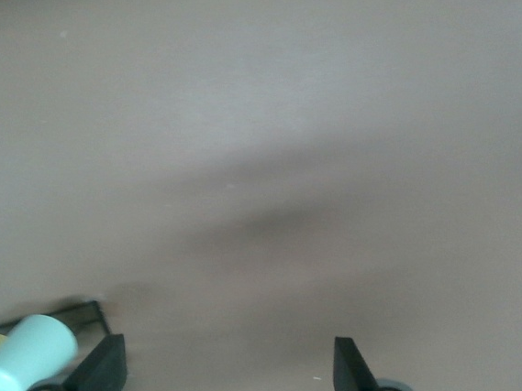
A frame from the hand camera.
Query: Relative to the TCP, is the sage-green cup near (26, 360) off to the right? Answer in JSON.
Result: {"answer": false}
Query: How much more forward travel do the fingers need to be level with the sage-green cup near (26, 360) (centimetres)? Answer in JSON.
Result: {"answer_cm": 20.8}
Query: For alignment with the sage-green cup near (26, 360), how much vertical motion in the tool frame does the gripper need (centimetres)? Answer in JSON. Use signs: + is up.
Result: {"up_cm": -12.3}
